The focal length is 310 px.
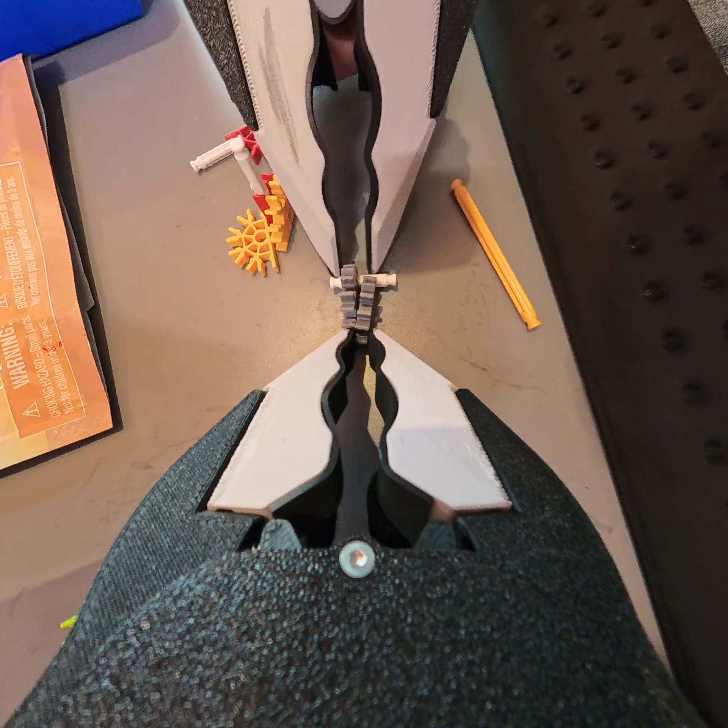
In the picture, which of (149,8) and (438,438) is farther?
(149,8)

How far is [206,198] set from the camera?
176mm

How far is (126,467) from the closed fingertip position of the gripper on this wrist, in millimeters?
136

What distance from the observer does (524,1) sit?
0.158 m

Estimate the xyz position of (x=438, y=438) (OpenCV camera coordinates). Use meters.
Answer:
(0.019, 0.019, 0.079)

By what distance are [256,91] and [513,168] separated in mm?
133

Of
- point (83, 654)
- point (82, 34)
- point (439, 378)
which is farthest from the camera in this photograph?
point (82, 34)

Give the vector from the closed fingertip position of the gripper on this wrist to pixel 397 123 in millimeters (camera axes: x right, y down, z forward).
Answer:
(12, -73, -40)

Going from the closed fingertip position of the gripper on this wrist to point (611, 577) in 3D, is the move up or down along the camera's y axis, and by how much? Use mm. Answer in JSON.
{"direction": "down", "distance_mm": 52}

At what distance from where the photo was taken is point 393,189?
125mm

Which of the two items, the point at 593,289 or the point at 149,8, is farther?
the point at 149,8

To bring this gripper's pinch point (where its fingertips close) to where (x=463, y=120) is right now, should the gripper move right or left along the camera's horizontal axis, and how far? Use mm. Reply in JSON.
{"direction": "right", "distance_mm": 56}

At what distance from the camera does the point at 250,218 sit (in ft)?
0.541

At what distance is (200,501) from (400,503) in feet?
0.143

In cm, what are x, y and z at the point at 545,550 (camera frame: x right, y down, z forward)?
(3.3, 3.4, 5.6)

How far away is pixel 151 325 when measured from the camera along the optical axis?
0.165m

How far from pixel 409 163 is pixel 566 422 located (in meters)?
0.131

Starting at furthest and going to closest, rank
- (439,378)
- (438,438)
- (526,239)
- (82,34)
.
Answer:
(82,34), (526,239), (439,378), (438,438)

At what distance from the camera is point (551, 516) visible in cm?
6.2

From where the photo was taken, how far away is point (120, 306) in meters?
0.168

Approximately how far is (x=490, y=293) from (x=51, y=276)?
0.226 meters

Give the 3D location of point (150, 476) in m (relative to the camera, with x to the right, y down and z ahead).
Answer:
(-0.105, 0.055, 0.150)

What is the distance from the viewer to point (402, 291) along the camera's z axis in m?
0.157

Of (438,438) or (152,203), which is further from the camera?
(152,203)

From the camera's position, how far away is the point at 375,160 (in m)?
0.118

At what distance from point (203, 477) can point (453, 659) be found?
0.189ft

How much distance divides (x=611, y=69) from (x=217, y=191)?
210 millimetres
